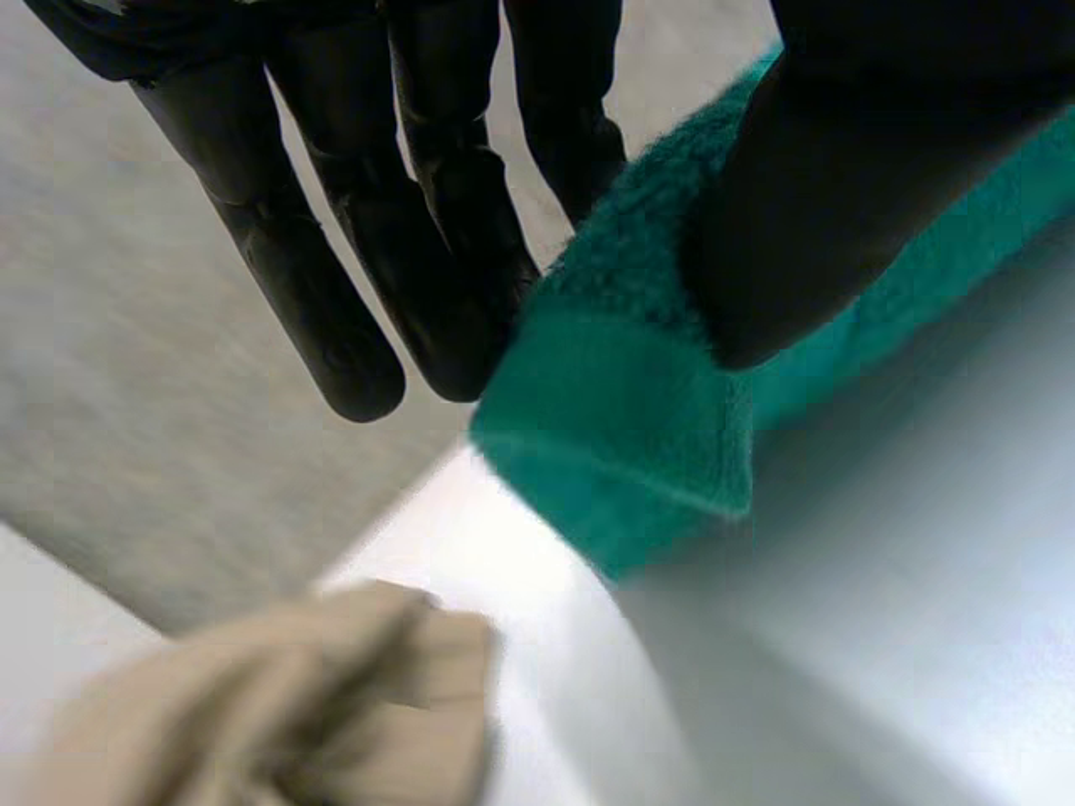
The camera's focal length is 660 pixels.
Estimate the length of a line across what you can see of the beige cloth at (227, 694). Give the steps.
Real size ≈ 21.0 cm
Edges: (83, 694), (484, 694)
Size in the image = 484 - 83 = 401 px
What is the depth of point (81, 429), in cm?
59.0
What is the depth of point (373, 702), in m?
0.315
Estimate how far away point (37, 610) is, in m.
0.535
